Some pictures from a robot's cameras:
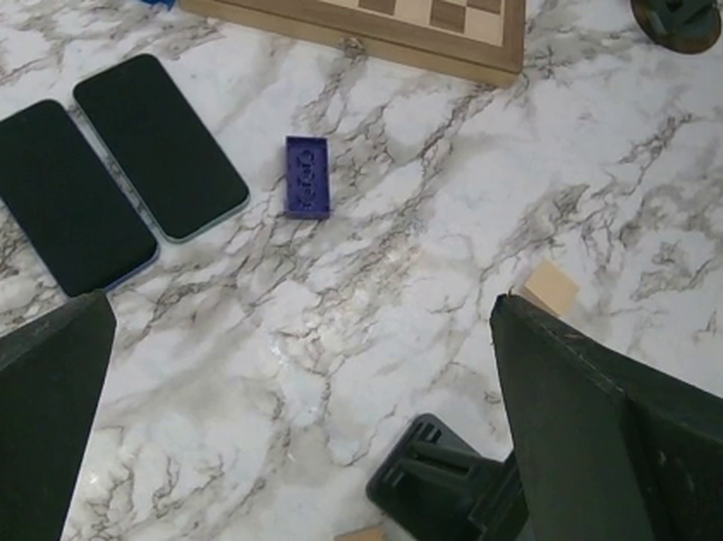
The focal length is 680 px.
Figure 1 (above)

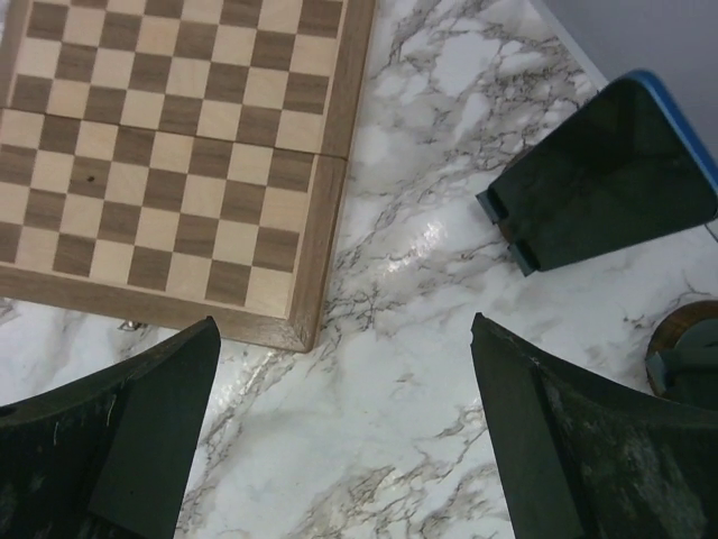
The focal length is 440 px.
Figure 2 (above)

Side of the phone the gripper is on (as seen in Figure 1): right
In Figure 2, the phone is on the right.
